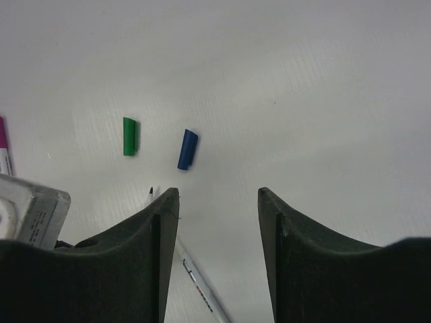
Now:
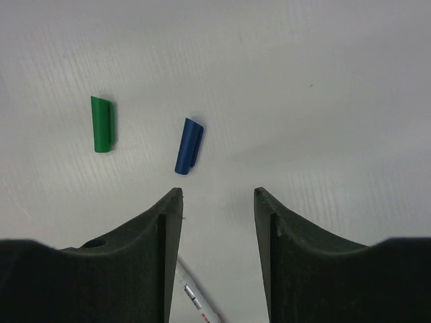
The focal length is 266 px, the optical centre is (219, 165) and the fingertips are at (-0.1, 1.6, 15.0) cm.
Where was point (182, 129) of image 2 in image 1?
[183, 137]
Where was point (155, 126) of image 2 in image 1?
[165, 136]
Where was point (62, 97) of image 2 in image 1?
[105, 119]
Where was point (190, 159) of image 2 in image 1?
[188, 159]
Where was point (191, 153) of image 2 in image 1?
[189, 155]
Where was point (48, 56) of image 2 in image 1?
[99, 95]
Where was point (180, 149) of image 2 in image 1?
[181, 151]
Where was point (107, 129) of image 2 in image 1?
[132, 140]
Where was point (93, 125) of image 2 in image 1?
[123, 137]
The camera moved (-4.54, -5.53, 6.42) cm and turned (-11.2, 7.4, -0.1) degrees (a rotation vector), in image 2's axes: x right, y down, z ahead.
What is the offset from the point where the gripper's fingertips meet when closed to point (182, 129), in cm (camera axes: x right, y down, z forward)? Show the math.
Same point in image 1: (183, 137)
Lens distortion: small
With the camera's turn undone = (183, 137) rotated by (11.2, -7.4, 0.1) degrees = (145, 81)
Disparity in y = 81 - 129 = -48 px
Pixels from centre = 81 - 165 = -84 px
Depth = (focal length * move down - pixels from centre * move ahead) / disparity = (266 * (-5.53) - (-84) * 6.42) / (-48) = (-1470.98 - (-539.28)) / (-48) = -931.7 / (-48) = 19.4 cm
Right of the camera = (x - centre x) * depth / focal length = (182 - 219) * 19.4 / 266 = -2.7 cm
Down from the camera = (y - centre y) * depth / focal length = (129 - 165) * 19.4 / 266 = -2.6 cm
Offset = (right, down, depth) - fingertips = (-2.7, -2.6, 19.4) - (-0.1, 1.6, 15.0) = (-2.6, -4.2, 4.4) cm
Between the fingers? no
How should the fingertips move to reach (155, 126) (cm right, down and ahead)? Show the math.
Same point in image 1: (165, 136)
Lens distortion: small
With the camera's turn undone = (165, 136) rotated by (11.2, -7.4, 0.1) degrees = (125, 79)
Disparity in y = 79 - 126 = -47 px
Pixels from centre = 79 - 165 = -86 px
Depth = (focal length * move down - pixels from centre * move ahead) / disparity = (266 * (-5.53) - (-86) * 6.42) / (-47) = (-1470.98 - (-552.12)) / (-47) = -918.86 / (-47) = 19.6 cm
Right of the camera = (x - centre x) * depth / focal length = (155 - 219) * 19.6 / 266 = -4.7 cm
Down from the camera = (y - centre y) * depth / focal length = (126 - 165) * 19.6 / 266 = -2.9 cm
Offset = (right, down, depth) - fingertips = (-4.7, -2.9, 19.6) - (-0.1, 1.6, 15.0) = (-4.6, -4.5, 4.6) cm
Between the fingers? no
